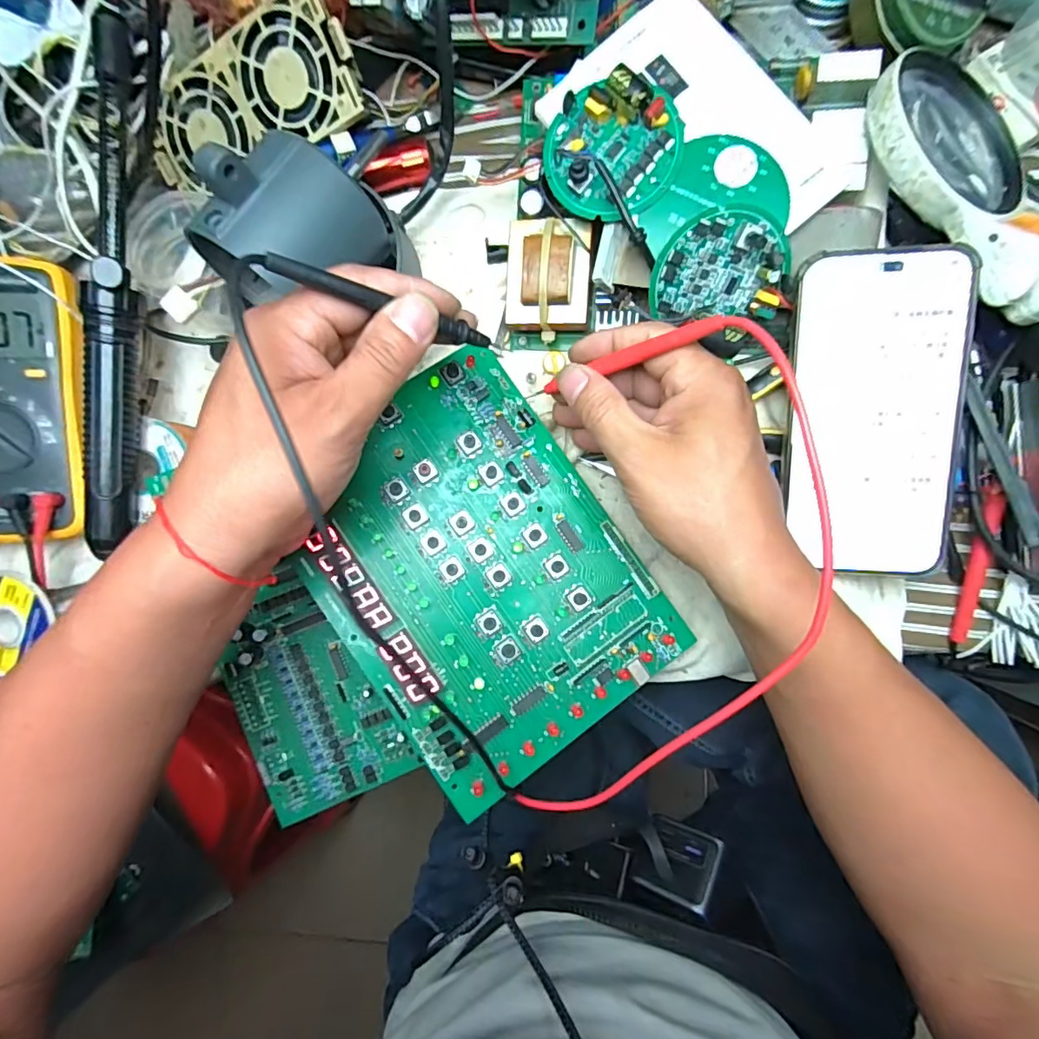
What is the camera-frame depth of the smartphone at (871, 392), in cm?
26.9
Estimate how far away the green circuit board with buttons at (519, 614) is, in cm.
29.1
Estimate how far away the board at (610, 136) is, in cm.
27.0
